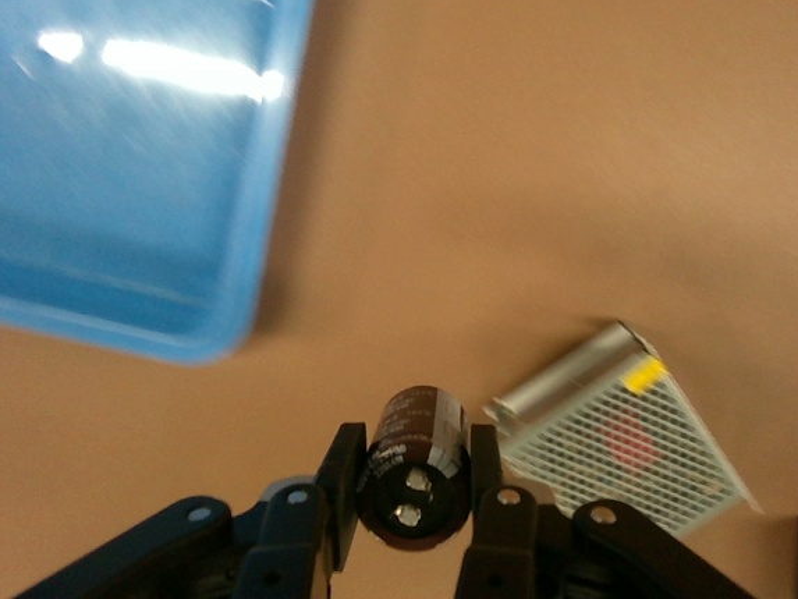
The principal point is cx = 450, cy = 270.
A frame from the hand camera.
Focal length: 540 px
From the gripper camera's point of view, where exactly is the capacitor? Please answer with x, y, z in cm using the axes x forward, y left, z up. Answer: 13.4, 0.9, -5.1
